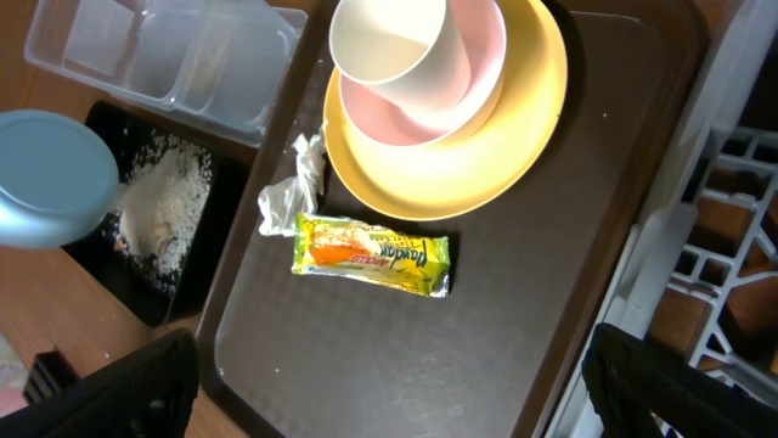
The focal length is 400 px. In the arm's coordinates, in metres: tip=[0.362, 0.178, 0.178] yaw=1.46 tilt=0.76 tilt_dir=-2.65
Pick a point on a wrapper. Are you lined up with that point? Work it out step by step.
Wrapper: pixel (371, 254)
Going straight down, the gripper lands at: (520, 316)
Gap right in the image ~ -0.106 m
Gap up in the image ~ 0.043 m
Image right, in the arm's axes = (cos(yaw), sin(yaw)) = (cos(1.46), sin(1.46)) = (0.111, 0.994)
Image up, in the arm's axes = (-sin(yaw), cos(yaw)) = (-0.994, 0.111)
Move = gap right * image right + gap up * image up = -0.106 * (0.111, 0.994) + 0.043 * (-0.994, 0.111) = (-0.055, -0.101) m
Goal = tip + move = (0.362, 0.178) + (-0.055, -0.101) = (0.307, 0.077) m
Distance to move = sqrt((-0.055)**2 + (-0.101)**2) = 0.115 m
Lined up (within 0.02 m)? 0.115 >= 0.02, so no
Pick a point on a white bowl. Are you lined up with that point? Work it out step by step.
White bowl: pixel (472, 93)
Going straight down, the gripper lands at: (520, 316)
Gap right in the image ~ -0.017 m
Gap up in the image ~ 0.141 m
Image right, in the arm's axes = (cos(yaw), sin(yaw)) = (cos(1.46), sin(1.46)) = (0.111, 0.994)
Image up, in the arm's axes = (-sin(yaw), cos(yaw)) = (-0.994, 0.111)
Move = gap right * image right + gap up * image up = -0.017 * (0.111, 0.994) + 0.141 * (-0.994, 0.111) = (-0.142, -0.001) m
Goal = tip + move = (0.362, 0.178) + (-0.142, -0.001) = (0.220, 0.177) m
Distance to move = sqrt((-0.142)**2 + (-0.001)**2) = 0.142 m
Lined up (within 0.02 m)? 0.142 >= 0.02, so no
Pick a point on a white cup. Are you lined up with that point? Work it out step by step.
White cup: pixel (389, 43)
Going straight down, the gripper lands at: (520, 316)
Gap right in the image ~ -0.052 m
Gap up in the image ~ 0.159 m
Image right, in the arm's axes = (cos(yaw), sin(yaw)) = (cos(1.46), sin(1.46)) = (0.111, 0.994)
Image up, in the arm's axes = (-sin(yaw), cos(yaw)) = (-0.994, 0.111)
Move = gap right * image right + gap up * image up = -0.052 * (0.111, 0.994) + 0.159 * (-0.994, 0.111) = (-0.164, -0.034) m
Goal = tip + move = (0.362, 0.178) + (-0.164, -0.034) = (0.198, 0.144) m
Distance to move = sqrt((-0.164)**2 + (-0.034)**2) = 0.167 m
Lined up (within 0.02 m)? 0.167 >= 0.02, so no
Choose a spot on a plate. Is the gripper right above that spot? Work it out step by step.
Plate: pixel (523, 135)
Going straight down, the gripper lands at: (520, 316)
Gap right in the image ~ 0.009 m
Gap up in the image ~ 0.119 m
Image right, in the arm's axes = (cos(yaw), sin(yaw)) = (cos(1.46), sin(1.46)) = (0.111, 0.994)
Image up, in the arm's axes = (-sin(yaw), cos(yaw)) = (-0.994, 0.111)
Move = gap right * image right + gap up * image up = 0.009 * (0.111, 0.994) + 0.119 * (-0.994, 0.111) = (-0.117, 0.022) m
Goal = tip + move = (0.362, 0.178) + (-0.117, 0.022) = (0.245, 0.200) m
Distance to move = sqrt((-0.117)**2 + 0.022**2) = 0.119 m
Lined up (within 0.02 m)? 0.119 >= 0.02, so no
